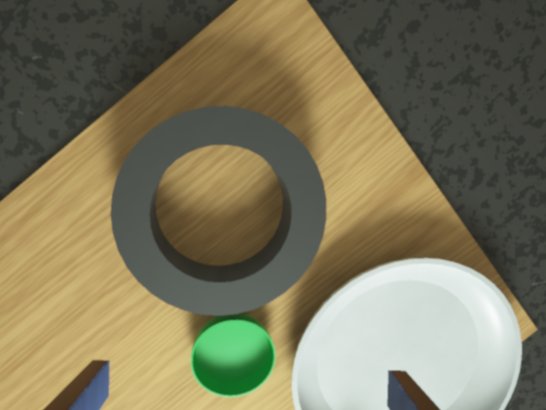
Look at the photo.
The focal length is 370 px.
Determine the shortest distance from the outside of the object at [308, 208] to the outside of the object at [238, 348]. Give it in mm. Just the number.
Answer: 9
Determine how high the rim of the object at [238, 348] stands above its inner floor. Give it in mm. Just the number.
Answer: 11
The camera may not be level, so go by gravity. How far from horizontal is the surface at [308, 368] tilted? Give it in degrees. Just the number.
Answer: 27
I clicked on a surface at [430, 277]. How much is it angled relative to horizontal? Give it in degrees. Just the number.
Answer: 23
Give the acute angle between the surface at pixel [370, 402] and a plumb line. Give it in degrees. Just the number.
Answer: 90
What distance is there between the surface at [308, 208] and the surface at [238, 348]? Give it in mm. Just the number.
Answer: 104
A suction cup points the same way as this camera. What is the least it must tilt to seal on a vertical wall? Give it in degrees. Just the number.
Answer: 73
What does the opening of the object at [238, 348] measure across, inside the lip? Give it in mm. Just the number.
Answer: 50
